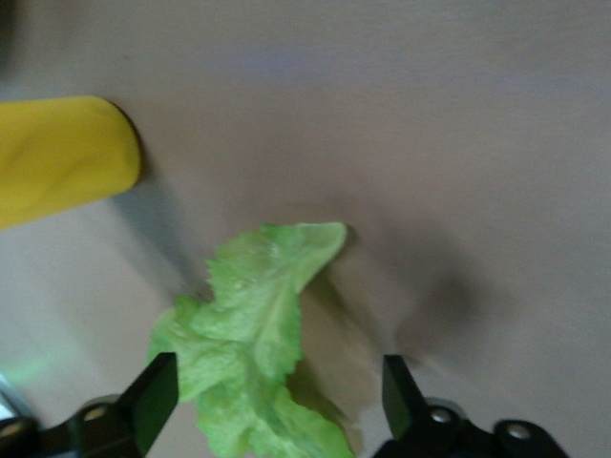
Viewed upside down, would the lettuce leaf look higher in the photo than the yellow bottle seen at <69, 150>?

Yes

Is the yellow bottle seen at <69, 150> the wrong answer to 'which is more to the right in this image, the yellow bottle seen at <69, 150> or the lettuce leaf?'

Yes

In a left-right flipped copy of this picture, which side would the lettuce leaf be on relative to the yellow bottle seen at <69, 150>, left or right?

Left

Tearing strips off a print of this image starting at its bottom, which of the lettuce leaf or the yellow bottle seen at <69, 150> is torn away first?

The lettuce leaf

